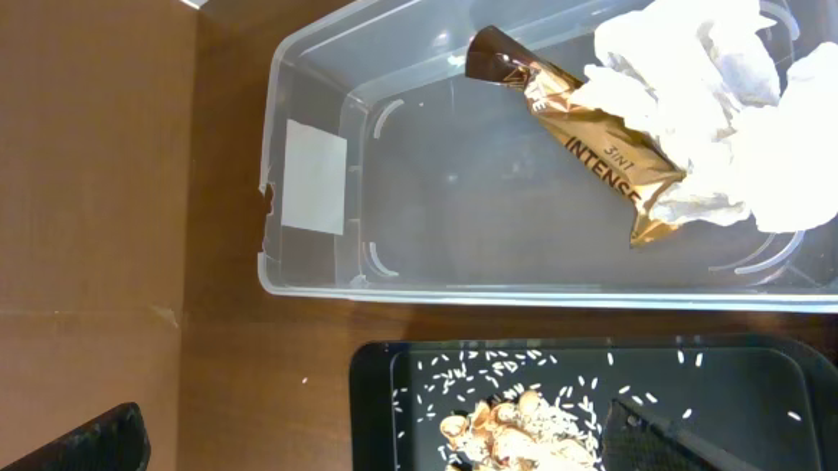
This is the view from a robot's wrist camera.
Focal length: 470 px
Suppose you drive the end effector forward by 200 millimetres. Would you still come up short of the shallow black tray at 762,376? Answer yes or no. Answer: no
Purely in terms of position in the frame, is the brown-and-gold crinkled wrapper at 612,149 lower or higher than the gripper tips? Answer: higher
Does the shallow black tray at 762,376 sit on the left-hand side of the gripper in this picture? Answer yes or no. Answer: no
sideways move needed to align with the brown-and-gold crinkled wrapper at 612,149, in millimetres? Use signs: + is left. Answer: -130
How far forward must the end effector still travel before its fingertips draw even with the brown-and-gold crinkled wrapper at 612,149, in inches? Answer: 7.4
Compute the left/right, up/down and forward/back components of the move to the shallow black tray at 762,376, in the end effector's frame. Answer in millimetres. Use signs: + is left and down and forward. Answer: -193, 82, 113
